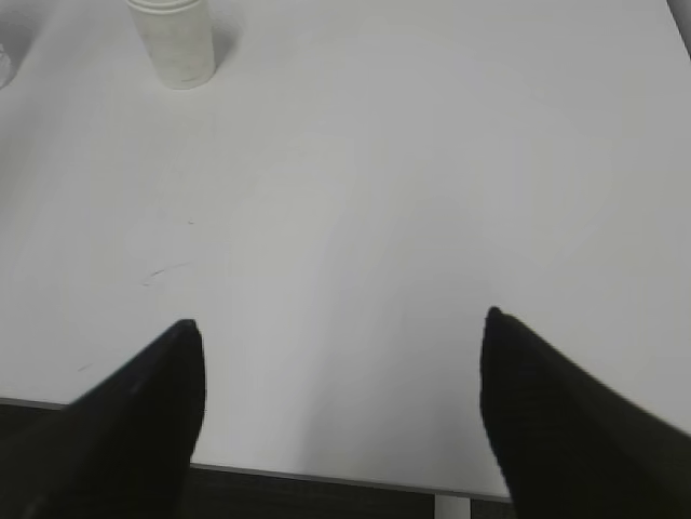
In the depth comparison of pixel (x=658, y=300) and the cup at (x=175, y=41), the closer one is pixel (x=658, y=300).
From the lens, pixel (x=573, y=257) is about 39.8 centimetres away.
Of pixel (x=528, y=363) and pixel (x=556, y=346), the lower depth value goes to pixel (x=528, y=363).
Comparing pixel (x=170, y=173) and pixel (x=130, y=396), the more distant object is pixel (x=170, y=173).
